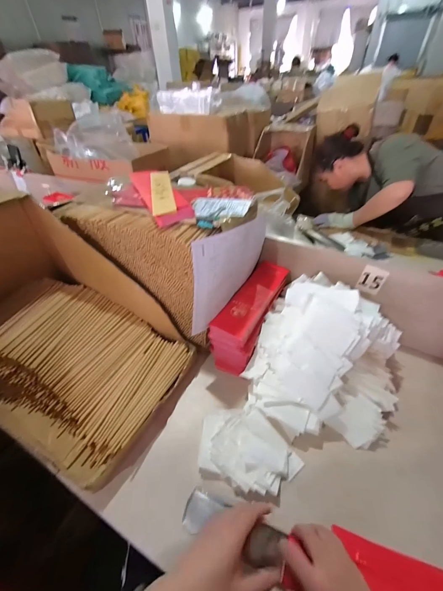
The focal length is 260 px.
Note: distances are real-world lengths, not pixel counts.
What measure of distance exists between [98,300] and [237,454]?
49.2cm

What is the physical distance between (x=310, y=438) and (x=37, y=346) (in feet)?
1.95

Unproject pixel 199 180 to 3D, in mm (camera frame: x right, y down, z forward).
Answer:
(-85, -451, 1009)

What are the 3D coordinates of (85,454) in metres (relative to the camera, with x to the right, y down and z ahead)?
(-0.249, 0.293, 0.472)

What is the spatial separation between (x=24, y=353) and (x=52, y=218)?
29.8cm

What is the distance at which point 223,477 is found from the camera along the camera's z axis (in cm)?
45.5

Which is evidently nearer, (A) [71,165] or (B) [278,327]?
(B) [278,327]

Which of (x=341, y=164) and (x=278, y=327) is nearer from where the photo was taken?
(x=278, y=327)

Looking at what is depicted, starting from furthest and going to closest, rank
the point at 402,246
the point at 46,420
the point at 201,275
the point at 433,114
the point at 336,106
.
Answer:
the point at 433,114 → the point at 336,106 → the point at 402,246 → the point at 46,420 → the point at 201,275

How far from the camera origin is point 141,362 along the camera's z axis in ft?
1.90

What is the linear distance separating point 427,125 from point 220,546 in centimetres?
277.3

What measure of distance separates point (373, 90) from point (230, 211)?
1393mm

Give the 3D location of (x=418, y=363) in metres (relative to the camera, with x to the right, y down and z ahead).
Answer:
(0.457, 0.159, 0.595)

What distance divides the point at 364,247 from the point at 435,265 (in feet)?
0.72

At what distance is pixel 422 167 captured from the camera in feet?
3.10

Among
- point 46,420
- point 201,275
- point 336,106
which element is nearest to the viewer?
point 201,275

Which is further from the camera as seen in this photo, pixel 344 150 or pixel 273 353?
pixel 344 150

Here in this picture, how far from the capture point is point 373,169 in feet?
3.40

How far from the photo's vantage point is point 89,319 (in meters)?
0.63

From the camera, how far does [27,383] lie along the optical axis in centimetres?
53.6

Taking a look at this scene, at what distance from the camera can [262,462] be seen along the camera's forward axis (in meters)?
0.45

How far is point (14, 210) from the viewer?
1.957 feet

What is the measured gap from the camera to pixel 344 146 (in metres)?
1.05
